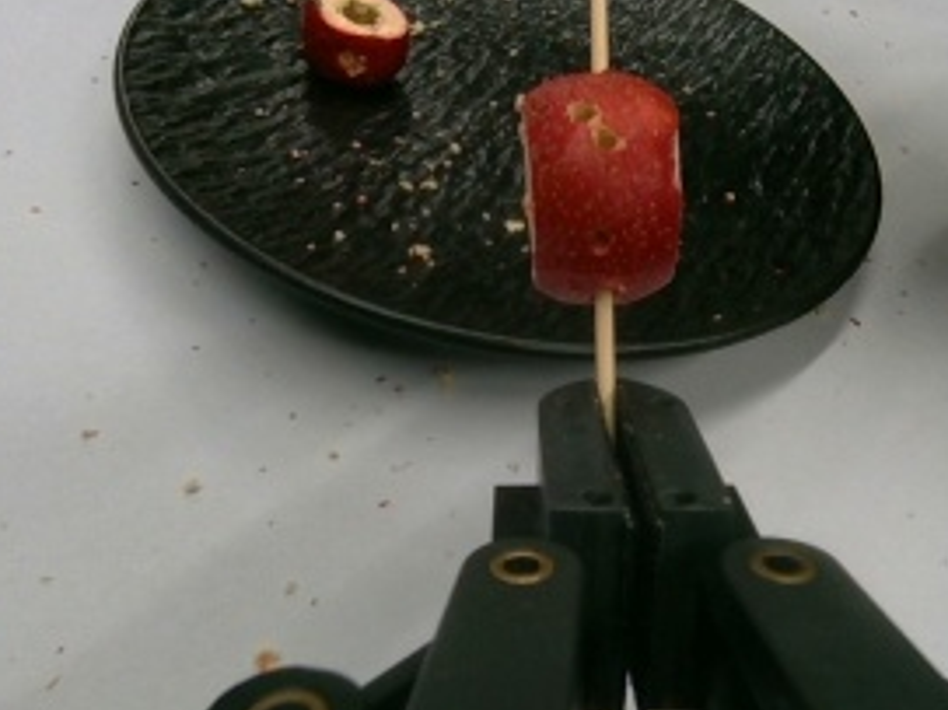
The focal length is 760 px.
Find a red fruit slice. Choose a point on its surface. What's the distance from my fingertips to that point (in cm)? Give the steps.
Where the fingertips would meet: at (590, 452), depth ≈ 11.4 cm
Red fruit slice: at (603, 197), depth ≈ 9.1 cm
Forward = object depth − fingertip depth = 9.1 − 11.4 = -2.3 cm
Right of the fingertips ≈ 0.0 cm
Down from the fingertips ≈ -3.2 cm
Total distance = √(forward² + right² + down²) = √((-2.3)² + 0.0² + (-3.2)²) = 3.9 cm
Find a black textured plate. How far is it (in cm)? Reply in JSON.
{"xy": [358, 187], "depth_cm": 18.8}
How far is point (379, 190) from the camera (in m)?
0.19
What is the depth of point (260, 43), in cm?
21.3
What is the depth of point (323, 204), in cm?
17.8
